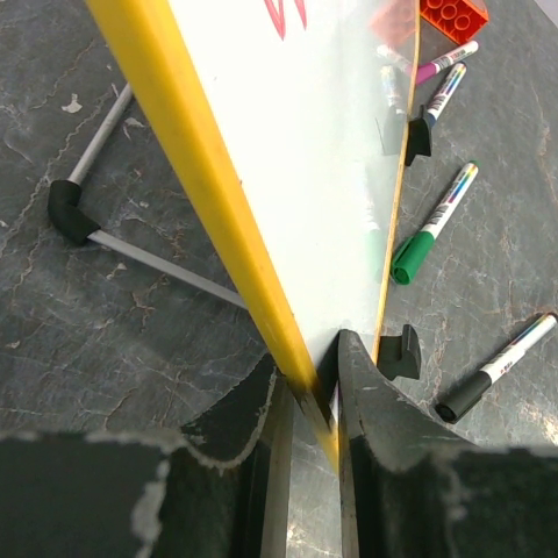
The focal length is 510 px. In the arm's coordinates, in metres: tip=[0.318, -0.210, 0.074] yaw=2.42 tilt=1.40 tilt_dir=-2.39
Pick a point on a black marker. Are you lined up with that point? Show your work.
Black marker: pixel (495, 367)
Where the gripper would land if lowered straight down: (315, 343)
Gap right in the image ≈ 0.155 m
Gap up in the image ≈ 0.038 m, after correcting for the viewing angle (in raw pixels, the point is below the landing spot)
Image right, in the arm's axes = (cos(yaw), sin(yaw)) = (cos(2.42), sin(2.42)) = (-0.751, 0.661)
Image up, in the arm's axes = (-sin(yaw), cos(yaw)) = (-0.661, -0.751)
Move = gap right × image right + gap up × image up = 0.155 × (-0.751, 0.661) + 0.038 × (-0.661, -0.751) = (-0.142, 0.074) m
Target = tip + move = (0.318, -0.210) + (-0.142, 0.074) = (0.176, -0.136) m
Distance to move = √((-0.142)² + 0.074²) = 0.160 m
Lined up (within 0.02 m)? 0.160 ≥ 0.02, so no
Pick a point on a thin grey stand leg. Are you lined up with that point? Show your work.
Thin grey stand leg: pixel (126, 249)
Where the gripper would land if lowered straight down: (315, 343)
Gap right in the image ≈ -0.051 m
Gap up in the image ≈ 0.051 m
Image right, in the arm's axes = (cos(yaw), sin(yaw)) = (cos(2.42), sin(2.42)) = (-0.751, 0.661)
Image up, in the arm's axes = (-sin(yaw), cos(yaw)) = (-0.661, -0.751)
Move = gap right × image right + gap up × image up = -0.051 × (-0.751, 0.661) + 0.051 × (-0.661, -0.751) = (0.005, -0.072) m
Target = tip + move = (0.318, -0.210) + (0.005, -0.072) = (0.323, -0.282) m
Distance to move = √(0.005² + (-0.072)²) = 0.072 m
Lined up (within 0.02 m)? 0.072 ≥ 0.02, so no
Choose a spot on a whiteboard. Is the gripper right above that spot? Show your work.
Whiteboard: pixel (309, 151)
Where the gripper would land if lowered straight down: (315, 343)
Gap right in the image ≈ -0.032 m
Gap up in the image ≈ 0.016 m
Image right, in the arm's axes = (cos(yaw), sin(yaw)) = (cos(2.42), sin(2.42)) = (-0.751, 0.661)
Image up, in the arm's axes = (-sin(yaw), cos(yaw)) = (-0.661, -0.751)
Move = gap right × image right + gap up × image up = -0.032 × (-0.751, 0.661) + 0.016 × (-0.661, -0.751) = (0.013, -0.033) m
Target = tip + move = (0.318, -0.210) + (0.013, -0.033) = (0.331, -0.243) m
Distance to move = √(0.013² + (-0.033)²) = 0.035 m
Lined up (within 0.02 m)? 0.035 ≥ 0.02, so no
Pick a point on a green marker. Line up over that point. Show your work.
Green marker: pixel (433, 219)
Where the gripper would land if lowered straight down: (315, 343)
Gap right in the image ≈ 0.119 m
Gap up in the image ≈ 0.127 m
Image right, in the arm's axes = (cos(yaw), sin(yaw)) = (cos(2.42), sin(2.42)) = (-0.751, 0.661)
Image up, in the arm's axes = (-sin(yaw), cos(yaw)) = (-0.661, -0.751)
Move = gap right × image right + gap up × image up = 0.119 × (-0.751, 0.661) + 0.127 × (-0.661, -0.751) = (-0.173, -0.017) m
Target = tip + move = (0.318, -0.210) + (-0.173, -0.017) = (0.145, -0.227) m
Distance to move = √((-0.173)² + (-0.017)²) = 0.174 m
Already lined up (within 0.02 m)? 0.174 ≥ 0.02, so no
